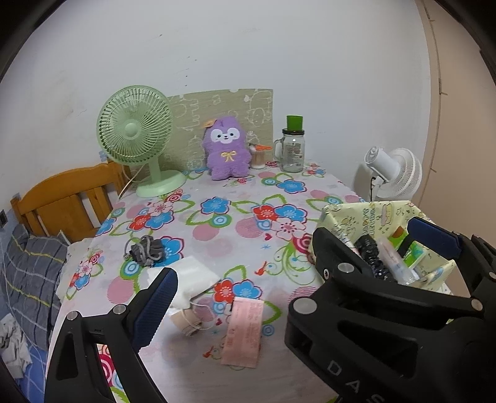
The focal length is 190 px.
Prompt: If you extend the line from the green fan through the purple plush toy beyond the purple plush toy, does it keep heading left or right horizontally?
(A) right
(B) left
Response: (A)

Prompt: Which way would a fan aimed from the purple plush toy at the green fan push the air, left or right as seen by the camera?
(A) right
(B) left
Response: (B)

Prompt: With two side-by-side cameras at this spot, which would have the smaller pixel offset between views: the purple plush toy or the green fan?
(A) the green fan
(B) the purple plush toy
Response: (B)

